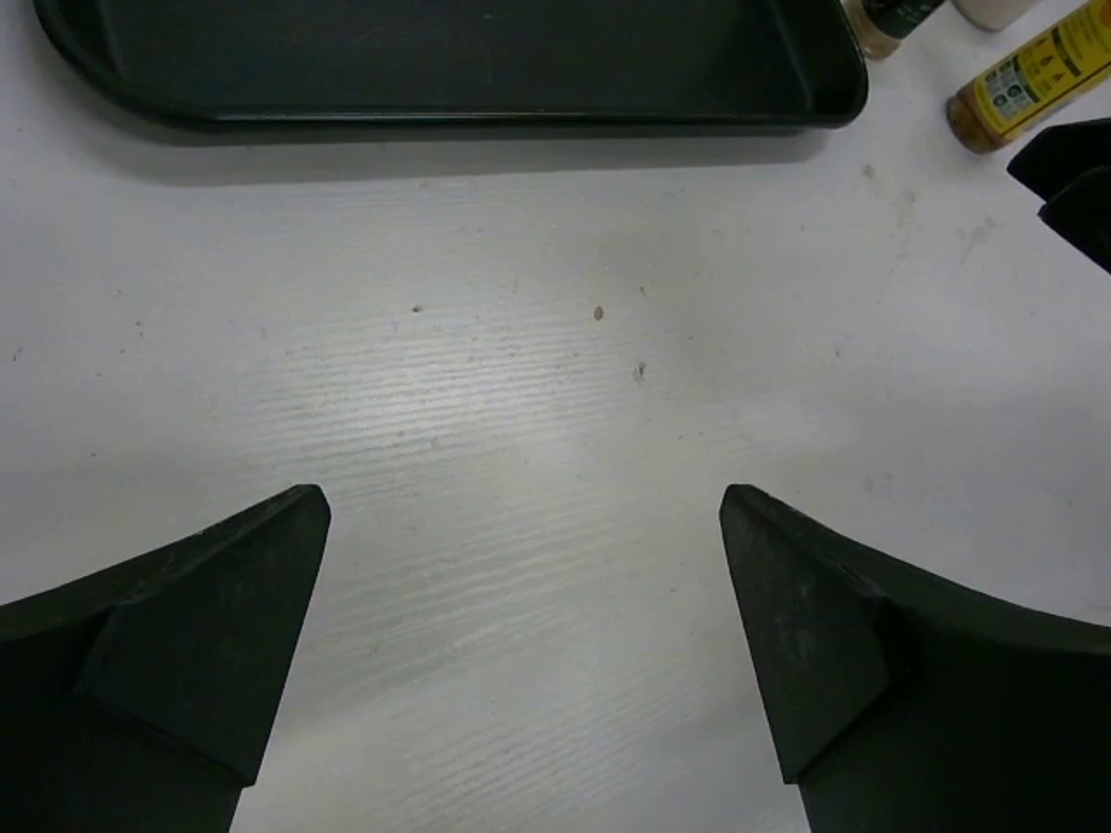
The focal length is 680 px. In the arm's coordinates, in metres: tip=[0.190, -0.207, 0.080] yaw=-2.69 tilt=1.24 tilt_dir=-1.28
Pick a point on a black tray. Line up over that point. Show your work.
Black tray: pixel (672, 65)
Where the gripper would land: (431, 545)
Gap right in the image ≈ 0.098 m
Gap up in the image ≈ 0.223 m
Image right, in the arm's axes = (cos(yaw), sin(yaw)) = (cos(-2.69), sin(-2.69)) = (-0.900, -0.436)
Image up, in the arm's axes = (-sin(yaw), cos(yaw)) = (0.436, -0.900)
Move = gap right × image right + gap up × image up = 0.098 × (-0.900, -0.436) + 0.223 × (0.436, -0.900) = (0.009, -0.243) m
Target = tip + move = (0.190, -0.207) + (0.009, -0.243) = (0.199, -0.450) m
Length of the move = √(0.009² + (-0.243)²) = 0.243 m
Lined up before moving (within 0.02 m)? 0.243 ≥ 0.02, so no
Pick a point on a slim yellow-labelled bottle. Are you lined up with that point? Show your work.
Slim yellow-labelled bottle: pixel (1066, 59)
Where the gripper would land: (431, 545)
Gap right in the image ≈ 0.310 m
Gap up in the image ≈ 0.264 m
Image right, in the arm's axes = (cos(yaw), sin(yaw)) = (cos(-2.69), sin(-2.69)) = (-0.900, -0.436)
Image up, in the arm's axes = (-sin(yaw), cos(yaw)) = (0.436, -0.900)
Move = gap right × image right + gap up × image up = 0.310 × (-0.900, -0.436) + 0.264 × (0.436, -0.900) = (-0.164, -0.373) m
Target = tip + move = (0.190, -0.207) + (-0.164, -0.373) = (0.026, -0.580) m
Length of the move = √((-0.164)² + (-0.373)²) = 0.407 m
Lined up (within 0.02 m)? 0.407 ≥ 0.02, so no
